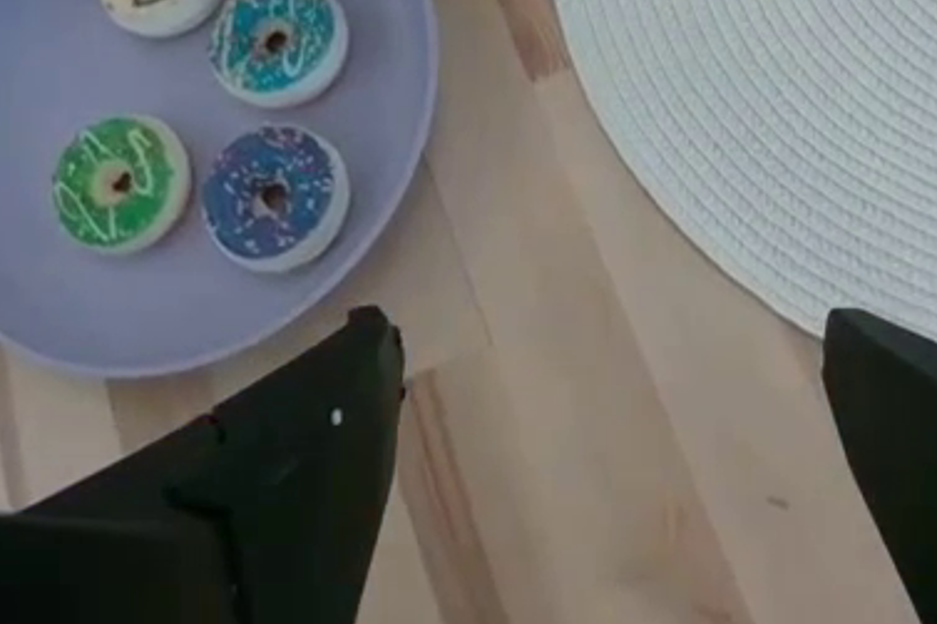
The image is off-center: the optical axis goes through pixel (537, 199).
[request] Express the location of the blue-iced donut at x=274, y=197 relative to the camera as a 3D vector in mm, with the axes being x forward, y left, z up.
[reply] (267, 88, 0)
